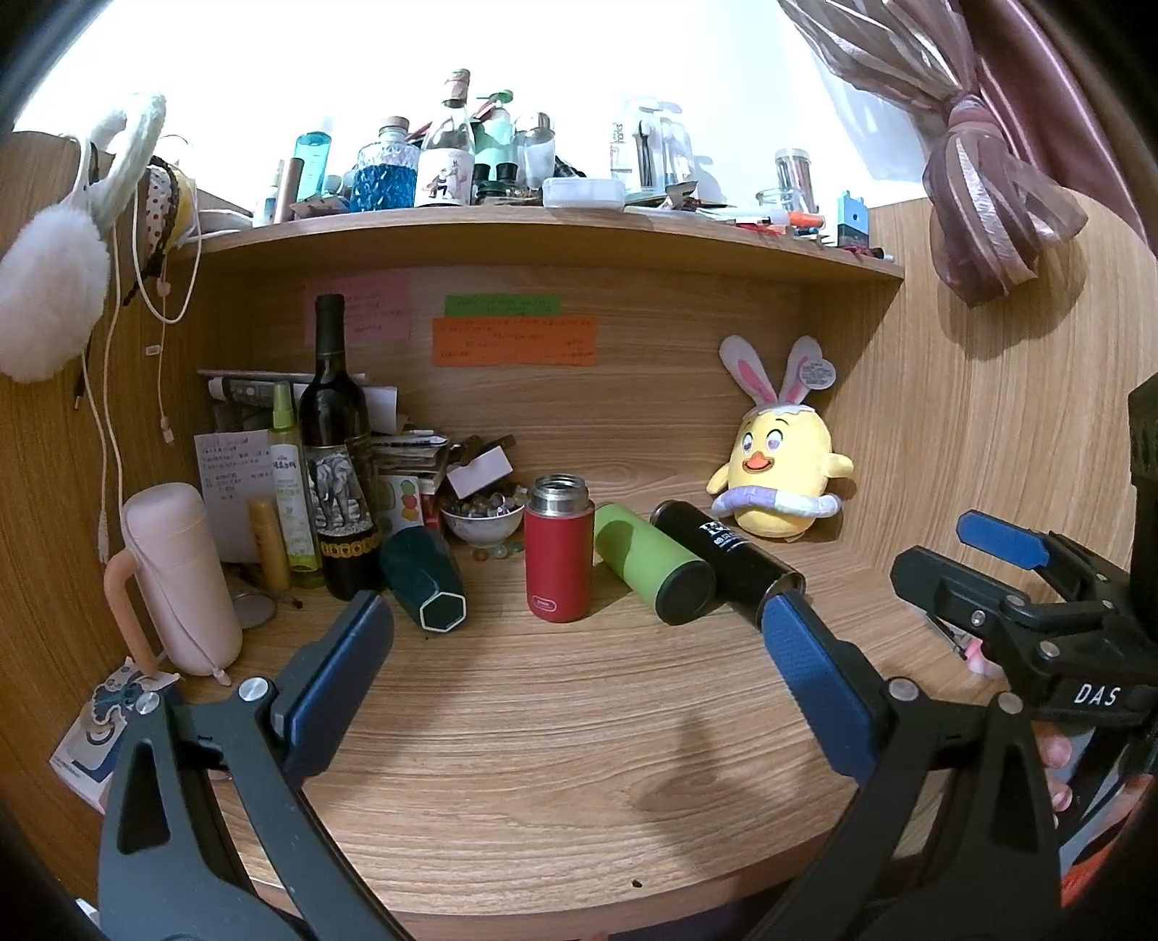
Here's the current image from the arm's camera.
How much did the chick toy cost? I can't tell the toy's price from the photo.
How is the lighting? Bright above, shadowed below the shelf
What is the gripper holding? The gripper isn't holding anything; its jaws are open.
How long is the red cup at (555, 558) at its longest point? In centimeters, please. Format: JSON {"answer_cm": 13.5}
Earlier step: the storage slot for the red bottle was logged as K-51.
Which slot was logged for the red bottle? The slot logged for the red bottle was K-51.
